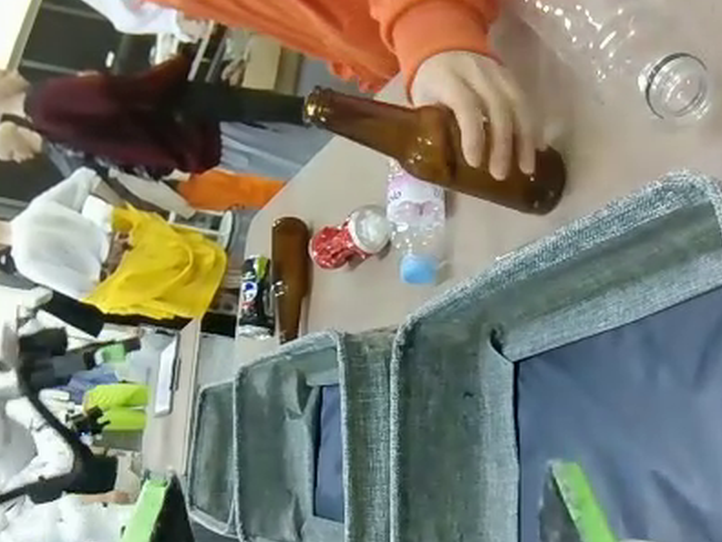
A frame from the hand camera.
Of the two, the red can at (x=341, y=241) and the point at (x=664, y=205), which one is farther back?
red can at (x=341, y=241)

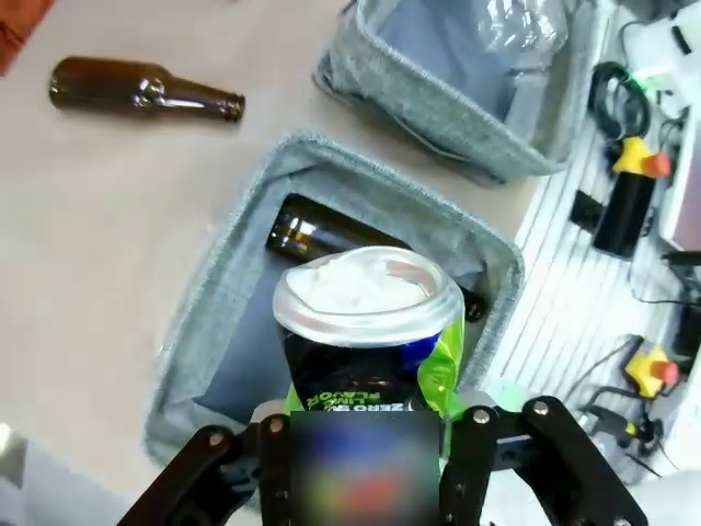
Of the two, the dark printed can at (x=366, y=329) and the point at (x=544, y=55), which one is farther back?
point at (x=544, y=55)

